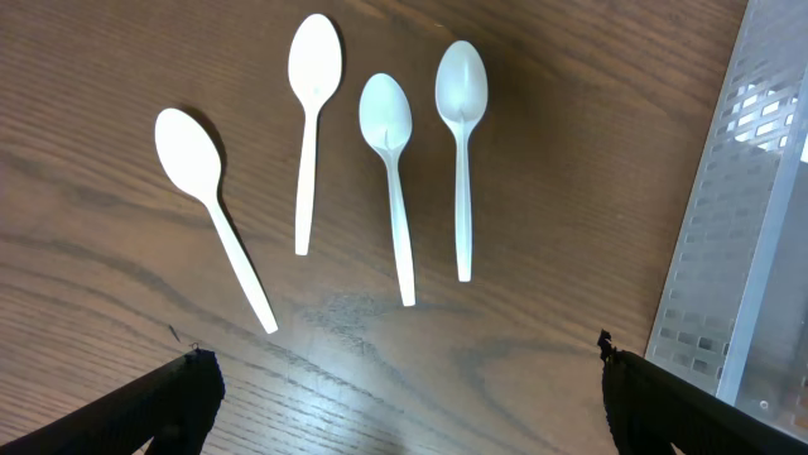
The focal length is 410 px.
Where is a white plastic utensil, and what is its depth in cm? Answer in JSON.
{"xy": [316, 54], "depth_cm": 29.0}
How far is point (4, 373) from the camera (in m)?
0.28
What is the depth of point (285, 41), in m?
0.30
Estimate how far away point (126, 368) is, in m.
0.28
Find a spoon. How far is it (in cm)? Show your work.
Position in the image: (461, 82)
Edges: (461, 41), (461, 281)
Apparent size = 281 − 41 = 240 px
Actual size ≈ 17.1 cm
Distance = focal length × actual size / apparent size = 410 × 17.1 / 240 = 29.2 cm
